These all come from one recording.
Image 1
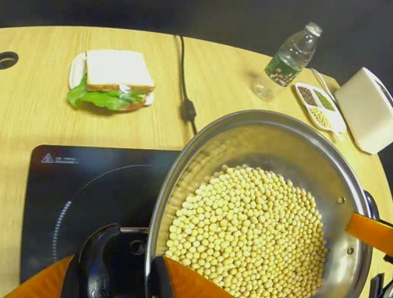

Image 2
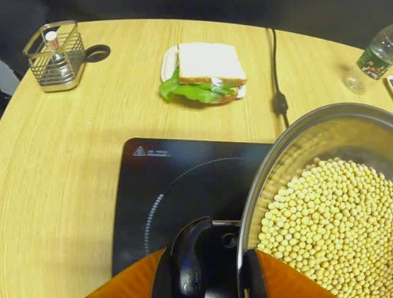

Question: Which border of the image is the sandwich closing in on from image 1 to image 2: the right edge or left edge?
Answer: Right edge

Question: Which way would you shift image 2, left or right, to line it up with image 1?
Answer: Left

